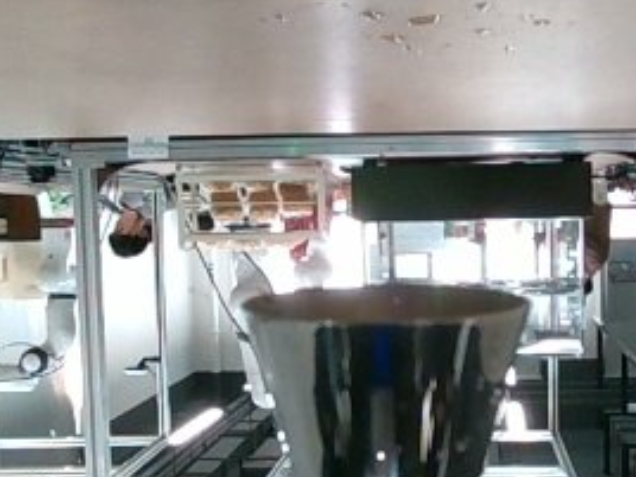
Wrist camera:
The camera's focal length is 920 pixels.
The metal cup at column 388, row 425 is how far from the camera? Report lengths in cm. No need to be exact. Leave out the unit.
12
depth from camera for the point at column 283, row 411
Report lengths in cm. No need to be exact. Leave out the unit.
13
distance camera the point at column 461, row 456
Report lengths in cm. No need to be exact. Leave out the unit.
12
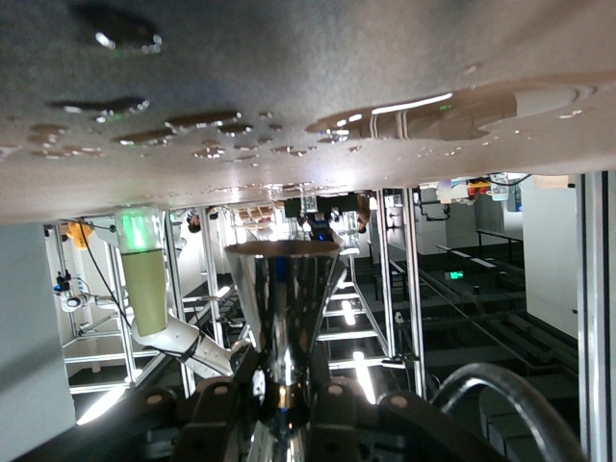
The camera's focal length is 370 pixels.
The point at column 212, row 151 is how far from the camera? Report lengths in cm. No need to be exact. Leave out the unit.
14
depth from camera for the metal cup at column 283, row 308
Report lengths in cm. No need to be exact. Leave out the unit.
12
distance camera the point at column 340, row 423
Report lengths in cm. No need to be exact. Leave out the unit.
10
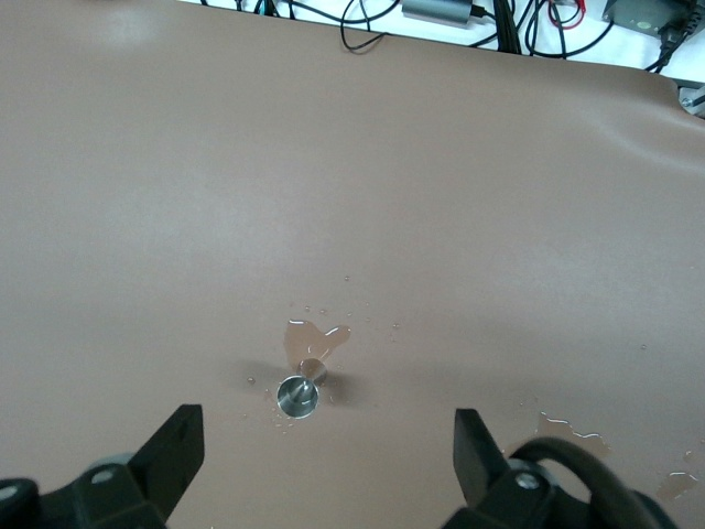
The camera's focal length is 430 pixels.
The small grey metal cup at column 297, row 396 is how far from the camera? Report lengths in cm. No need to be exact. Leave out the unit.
49
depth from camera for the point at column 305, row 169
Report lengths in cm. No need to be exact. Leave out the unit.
60
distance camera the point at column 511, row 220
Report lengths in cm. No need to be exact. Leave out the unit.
59
